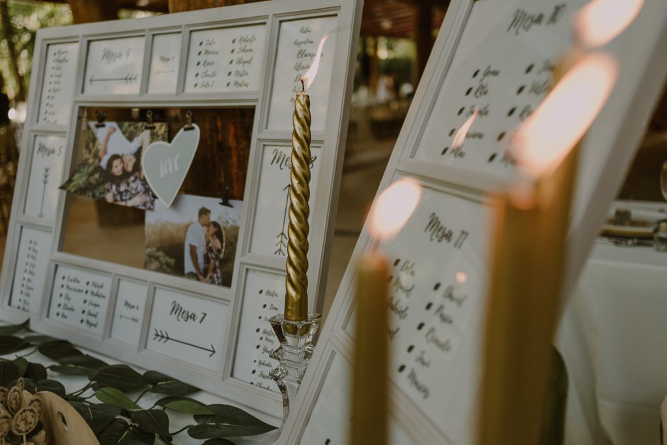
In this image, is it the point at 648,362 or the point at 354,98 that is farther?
the point at 354,98

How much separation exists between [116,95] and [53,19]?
10.8 metres

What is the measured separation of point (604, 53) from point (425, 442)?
31cm

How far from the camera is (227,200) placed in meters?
1.06

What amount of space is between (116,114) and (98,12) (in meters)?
2.90

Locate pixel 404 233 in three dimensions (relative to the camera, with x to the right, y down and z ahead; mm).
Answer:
(72, 11, 567)

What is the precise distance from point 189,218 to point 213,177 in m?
0.09

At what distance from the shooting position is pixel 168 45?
3.74 feet

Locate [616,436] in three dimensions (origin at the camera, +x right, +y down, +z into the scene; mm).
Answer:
(661, 501, 1305)

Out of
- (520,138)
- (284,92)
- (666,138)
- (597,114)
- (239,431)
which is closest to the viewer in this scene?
(597,114)

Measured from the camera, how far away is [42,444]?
68 centimetres

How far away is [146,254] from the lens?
1.16 metres

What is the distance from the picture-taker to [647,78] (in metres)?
0.31

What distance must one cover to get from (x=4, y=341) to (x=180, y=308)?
0.39 m

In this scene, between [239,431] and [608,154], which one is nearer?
[608,154]

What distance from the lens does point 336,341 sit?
0.64m

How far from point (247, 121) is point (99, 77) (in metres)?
0.40

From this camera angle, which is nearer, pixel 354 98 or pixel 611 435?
pixel 611 435

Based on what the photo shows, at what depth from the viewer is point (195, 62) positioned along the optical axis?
1099 mm

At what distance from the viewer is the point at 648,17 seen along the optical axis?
321mm

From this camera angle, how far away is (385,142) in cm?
1112

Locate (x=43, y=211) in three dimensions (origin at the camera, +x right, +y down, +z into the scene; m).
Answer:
(-0.69, -0.03, 1.34)

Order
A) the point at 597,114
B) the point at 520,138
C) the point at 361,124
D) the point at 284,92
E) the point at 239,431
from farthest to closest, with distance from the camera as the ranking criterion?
the point at 361,124, the point at 284,92, the point at 239,431, the point at 520,138, the point at 597,114
